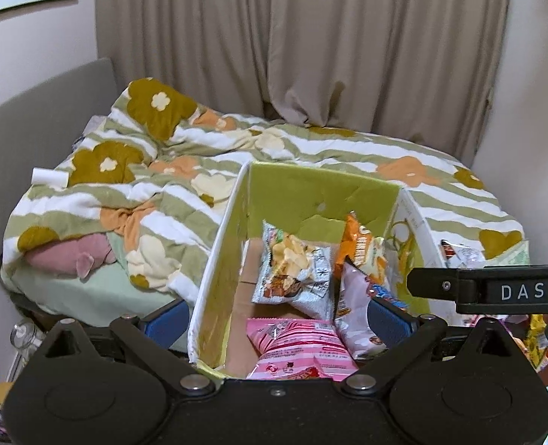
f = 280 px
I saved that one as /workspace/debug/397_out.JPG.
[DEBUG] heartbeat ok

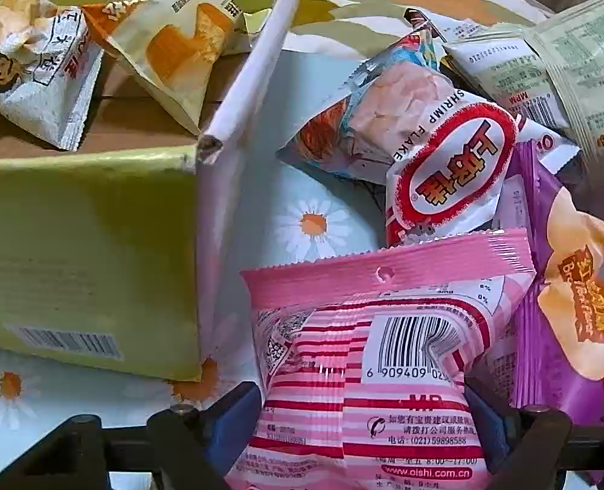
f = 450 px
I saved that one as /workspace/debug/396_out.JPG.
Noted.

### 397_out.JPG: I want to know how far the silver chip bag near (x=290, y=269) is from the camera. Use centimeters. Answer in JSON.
{"estimate_cm": 33.5}

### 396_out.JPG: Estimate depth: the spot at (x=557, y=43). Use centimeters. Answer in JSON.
{"estimate_cm": 19.7}

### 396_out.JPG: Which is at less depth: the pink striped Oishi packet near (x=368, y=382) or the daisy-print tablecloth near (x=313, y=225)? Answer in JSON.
{"estimate": "pink striped Oishi packet"}

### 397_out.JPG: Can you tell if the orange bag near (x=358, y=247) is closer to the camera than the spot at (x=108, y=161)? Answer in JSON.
{"estimate": true}

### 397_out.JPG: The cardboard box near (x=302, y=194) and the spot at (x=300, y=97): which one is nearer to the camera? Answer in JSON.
{"estimate": "cardboard box near (x=302, y=194)"}

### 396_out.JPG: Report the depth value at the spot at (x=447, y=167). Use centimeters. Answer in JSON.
{"estimate_cm": 19.8}

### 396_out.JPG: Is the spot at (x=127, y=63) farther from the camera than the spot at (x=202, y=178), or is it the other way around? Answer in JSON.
{"estimate": "spot at (x=127, y=63)"}

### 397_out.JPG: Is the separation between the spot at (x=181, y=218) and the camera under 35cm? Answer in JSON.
{"estimate": false}

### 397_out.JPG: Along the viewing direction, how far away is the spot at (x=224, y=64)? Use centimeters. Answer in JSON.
{"estimate_cm": 127.2}

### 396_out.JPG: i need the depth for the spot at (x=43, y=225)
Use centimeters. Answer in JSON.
{"estimate_cm": 9.5}

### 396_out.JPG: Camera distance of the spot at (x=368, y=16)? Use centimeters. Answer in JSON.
{"estimate_cm": 75.1}

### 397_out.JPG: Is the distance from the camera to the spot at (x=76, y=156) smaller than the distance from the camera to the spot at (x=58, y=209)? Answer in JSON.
{"estimate": false}

